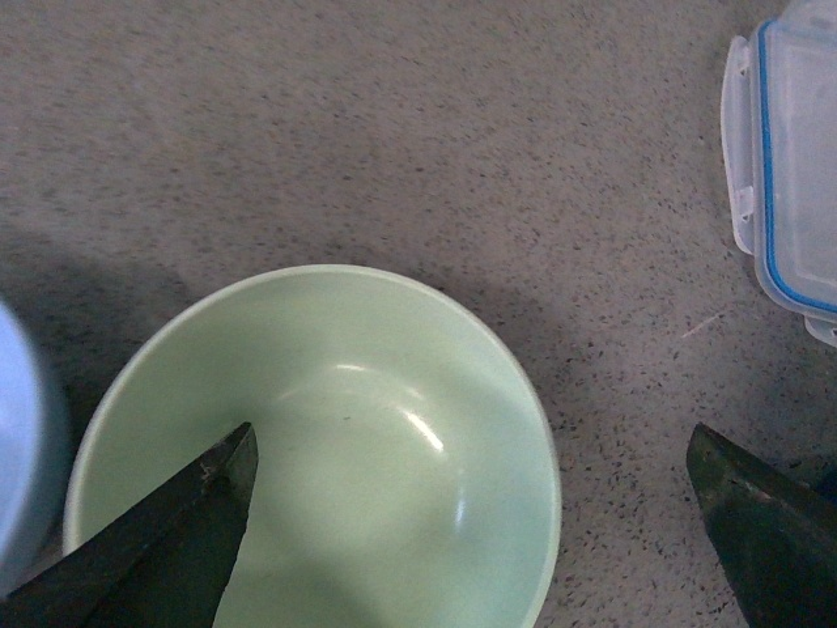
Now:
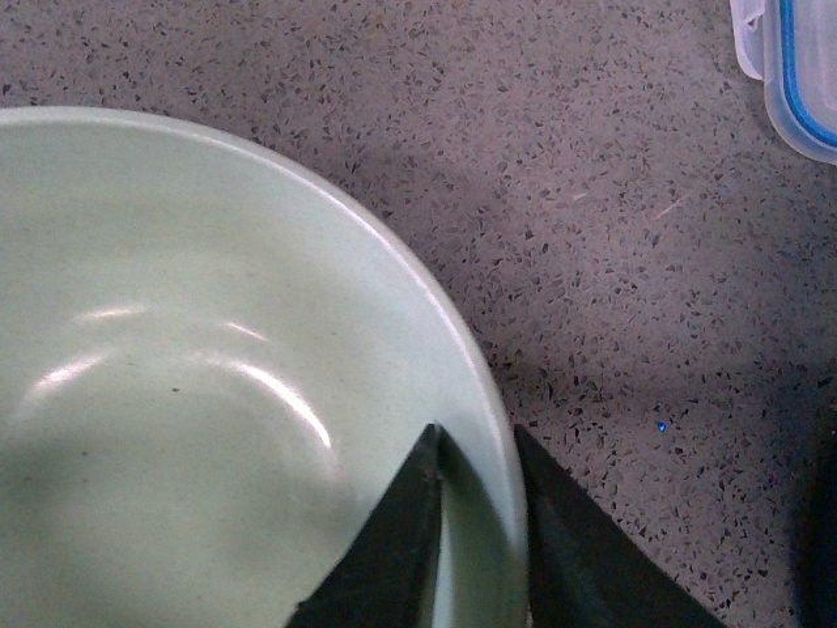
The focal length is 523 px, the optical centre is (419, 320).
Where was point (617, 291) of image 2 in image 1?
[648, 387]
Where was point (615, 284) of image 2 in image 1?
[647, 382]
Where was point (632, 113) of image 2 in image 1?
[662, 269]
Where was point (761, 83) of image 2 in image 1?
[752, 256]
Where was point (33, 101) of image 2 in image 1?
[293, 237]
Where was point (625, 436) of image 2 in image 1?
[650, 484]
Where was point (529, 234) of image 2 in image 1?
[590, 344]
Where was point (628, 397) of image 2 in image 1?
[653, 458]
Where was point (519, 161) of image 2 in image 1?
[586, 296]
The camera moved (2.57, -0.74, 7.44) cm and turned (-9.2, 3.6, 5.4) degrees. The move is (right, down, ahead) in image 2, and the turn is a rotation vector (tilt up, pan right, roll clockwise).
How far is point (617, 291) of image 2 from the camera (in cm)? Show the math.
Match in image 1: (648, 387)
Lens distortion: small
Without the rotation = (648, 387) rotated by (9.2, -3.6, -5.4) degrees = (610, 282)
Shift in y = 282 - 291 = -9 px, too small to triangulate
Depth ≈ 13.7 cm
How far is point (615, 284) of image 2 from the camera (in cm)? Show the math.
Match in image 1: (647, 382)
Lens distortion: small
Without the rotation = (647, 382) rotated by (9.2, -3.6, -5.4) degrees = (609, 278)
Shift in x = 609 - 615 = -6 px, too small to triangulate
Depth ≈ 13.8 cm
